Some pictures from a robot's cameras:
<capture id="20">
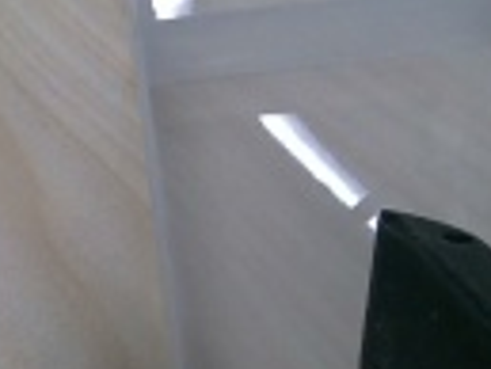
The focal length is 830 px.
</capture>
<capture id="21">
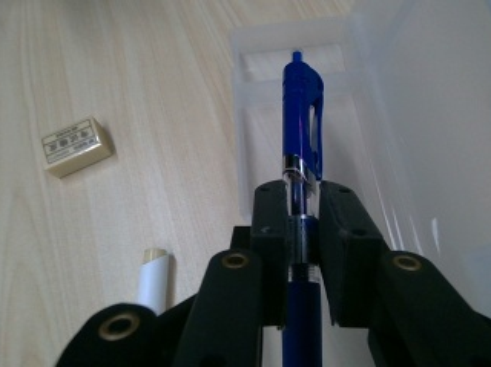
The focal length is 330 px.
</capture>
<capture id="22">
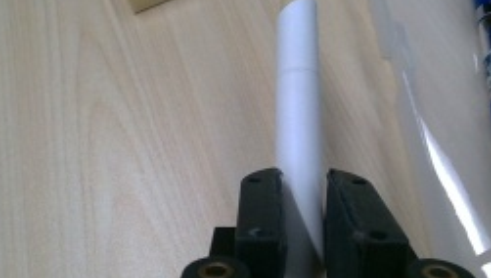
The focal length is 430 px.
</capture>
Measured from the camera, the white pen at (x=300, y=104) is 10.9 cm away.
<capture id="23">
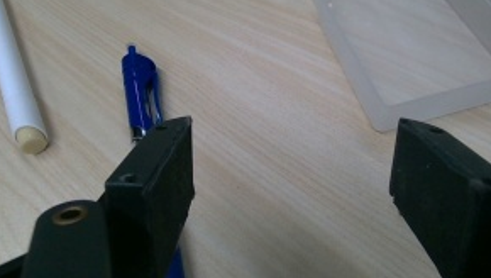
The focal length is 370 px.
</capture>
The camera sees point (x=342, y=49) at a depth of 17.7 cm.
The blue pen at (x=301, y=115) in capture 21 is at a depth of 11.2 cm.
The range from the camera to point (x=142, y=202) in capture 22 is 15.2 cm.
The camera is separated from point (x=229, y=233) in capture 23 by 13.9 cm.
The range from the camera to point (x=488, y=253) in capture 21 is 10.4 cm.
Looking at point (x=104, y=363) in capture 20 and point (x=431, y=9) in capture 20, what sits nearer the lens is point (x=104, y=363) in capture 20.
